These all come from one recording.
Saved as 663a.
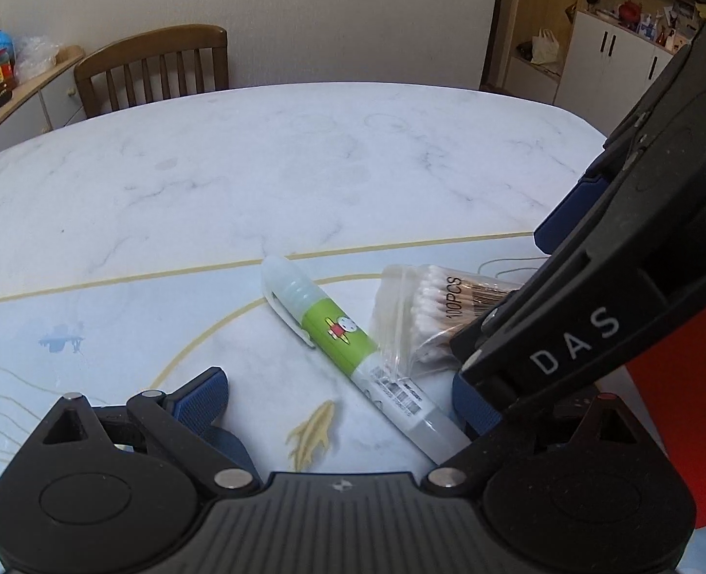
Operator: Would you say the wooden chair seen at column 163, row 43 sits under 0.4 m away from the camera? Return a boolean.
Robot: False
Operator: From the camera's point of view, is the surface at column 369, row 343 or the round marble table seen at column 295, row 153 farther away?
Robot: The round marble table seen at column 295, row 153
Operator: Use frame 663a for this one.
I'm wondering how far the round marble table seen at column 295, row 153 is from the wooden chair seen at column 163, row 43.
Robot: About 0.827 m
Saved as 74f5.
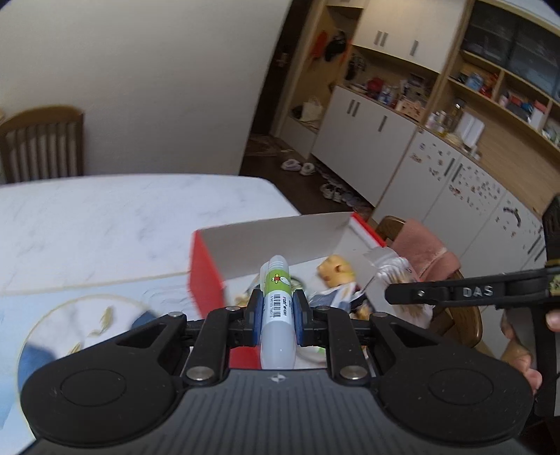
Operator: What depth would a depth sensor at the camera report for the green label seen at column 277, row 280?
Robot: About 0.153 m
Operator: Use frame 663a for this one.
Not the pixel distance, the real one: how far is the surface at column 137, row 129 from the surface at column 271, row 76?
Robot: About 0.778 m
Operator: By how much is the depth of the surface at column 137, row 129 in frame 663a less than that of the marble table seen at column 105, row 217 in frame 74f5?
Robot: 0.078 m
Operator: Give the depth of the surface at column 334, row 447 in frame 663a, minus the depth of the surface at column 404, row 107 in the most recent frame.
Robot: -1.753 m
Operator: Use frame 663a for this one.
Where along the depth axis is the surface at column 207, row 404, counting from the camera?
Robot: About 0.115 m
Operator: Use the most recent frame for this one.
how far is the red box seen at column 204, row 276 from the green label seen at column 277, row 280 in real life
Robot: About 0.147 m
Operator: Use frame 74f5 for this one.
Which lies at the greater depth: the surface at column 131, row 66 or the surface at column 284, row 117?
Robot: The surface at column 284, row 117
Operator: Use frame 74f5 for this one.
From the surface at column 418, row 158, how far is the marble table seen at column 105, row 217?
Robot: About 1.968 m
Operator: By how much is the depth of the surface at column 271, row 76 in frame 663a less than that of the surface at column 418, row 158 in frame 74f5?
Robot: 0.759 m
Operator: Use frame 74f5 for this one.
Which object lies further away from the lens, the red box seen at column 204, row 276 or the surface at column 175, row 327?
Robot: The red box seen at column 204, row 276
